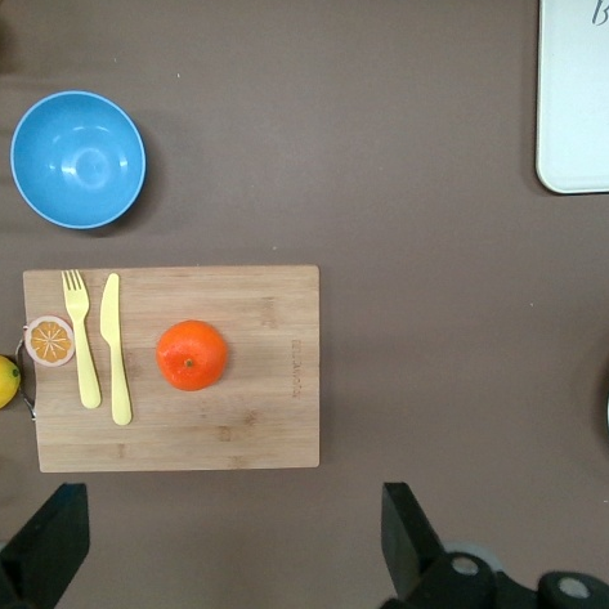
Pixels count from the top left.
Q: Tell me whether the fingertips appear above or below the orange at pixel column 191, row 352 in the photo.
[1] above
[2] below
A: 2
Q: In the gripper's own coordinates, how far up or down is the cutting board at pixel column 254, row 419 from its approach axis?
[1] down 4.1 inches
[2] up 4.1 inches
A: 1
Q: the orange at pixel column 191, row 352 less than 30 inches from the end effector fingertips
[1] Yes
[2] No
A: 1
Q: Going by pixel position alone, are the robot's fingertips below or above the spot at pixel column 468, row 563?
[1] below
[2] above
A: 2
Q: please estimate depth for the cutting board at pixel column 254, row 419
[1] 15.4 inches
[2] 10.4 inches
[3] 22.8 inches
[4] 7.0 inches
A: 3
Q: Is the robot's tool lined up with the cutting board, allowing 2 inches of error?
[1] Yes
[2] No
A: 2
